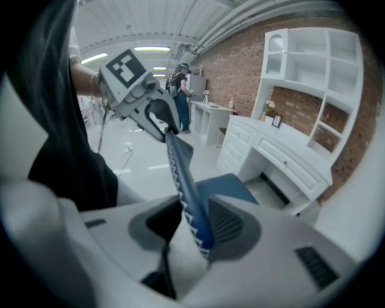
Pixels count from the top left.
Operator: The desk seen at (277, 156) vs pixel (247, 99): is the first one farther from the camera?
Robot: No.
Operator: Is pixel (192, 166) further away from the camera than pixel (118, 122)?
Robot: No.
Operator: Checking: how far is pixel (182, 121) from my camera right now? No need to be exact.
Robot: Its depth is about 201 cm.
